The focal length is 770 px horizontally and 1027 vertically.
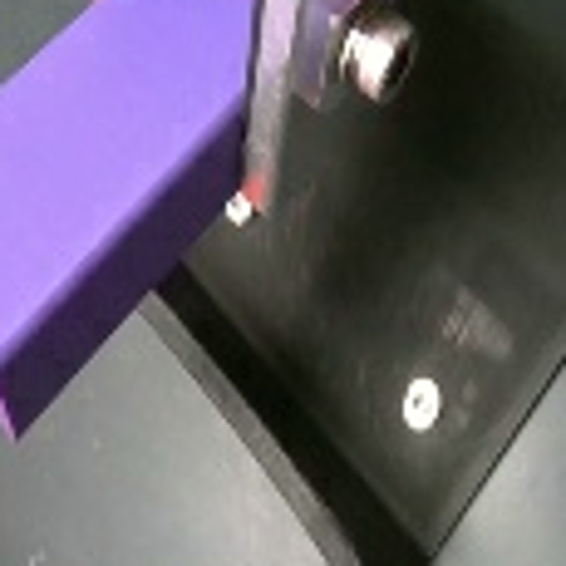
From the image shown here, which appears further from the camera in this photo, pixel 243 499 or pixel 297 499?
pixel 243 499

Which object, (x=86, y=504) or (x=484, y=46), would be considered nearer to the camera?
(x=484, y=46)

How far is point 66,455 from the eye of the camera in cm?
28.2

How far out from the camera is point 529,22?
246 millimetres

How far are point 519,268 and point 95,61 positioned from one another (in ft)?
0.454

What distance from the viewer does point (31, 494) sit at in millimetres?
285

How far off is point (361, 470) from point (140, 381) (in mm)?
83

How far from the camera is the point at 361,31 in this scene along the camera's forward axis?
0.125 meters

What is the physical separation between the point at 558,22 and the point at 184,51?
14.0 centimetres

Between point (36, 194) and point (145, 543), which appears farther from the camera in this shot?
point (145, 543)

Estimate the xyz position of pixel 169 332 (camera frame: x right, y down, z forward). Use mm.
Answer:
(-31, 10, 211)

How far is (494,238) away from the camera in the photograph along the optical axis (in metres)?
0.237

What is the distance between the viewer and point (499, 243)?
9.30 inches

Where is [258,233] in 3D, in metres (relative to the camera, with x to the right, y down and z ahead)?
(-0.009, -0.012, 0.259)

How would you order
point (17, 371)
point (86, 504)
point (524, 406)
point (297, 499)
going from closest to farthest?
point (17, 371) < point (297, 499) < point (524, 406) < point (86, 504)

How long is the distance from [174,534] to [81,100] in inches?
6.03

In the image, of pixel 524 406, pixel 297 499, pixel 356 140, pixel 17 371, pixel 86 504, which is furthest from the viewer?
pixel 86 504

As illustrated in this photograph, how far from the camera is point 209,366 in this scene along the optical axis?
0.680 feet

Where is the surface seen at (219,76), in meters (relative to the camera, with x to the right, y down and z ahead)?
(-0.013, -0.030, 0.149)

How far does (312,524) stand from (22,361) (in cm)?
8.9

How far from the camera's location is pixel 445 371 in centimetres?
23.8

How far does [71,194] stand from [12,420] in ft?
0.105

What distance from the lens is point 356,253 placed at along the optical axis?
0.817 ft
